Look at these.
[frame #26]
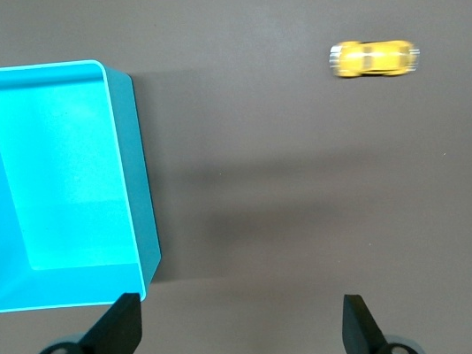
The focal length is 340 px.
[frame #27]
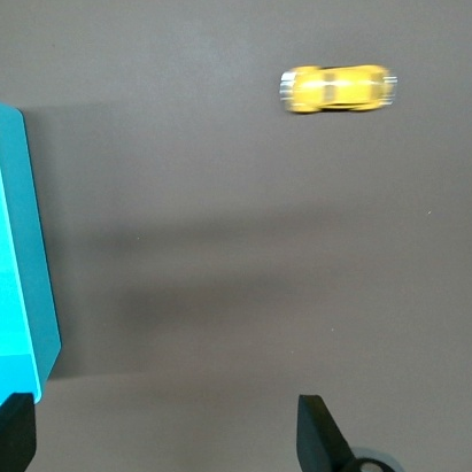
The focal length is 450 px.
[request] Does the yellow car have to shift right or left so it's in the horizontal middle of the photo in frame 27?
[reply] Left
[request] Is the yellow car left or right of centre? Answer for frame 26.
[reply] Right
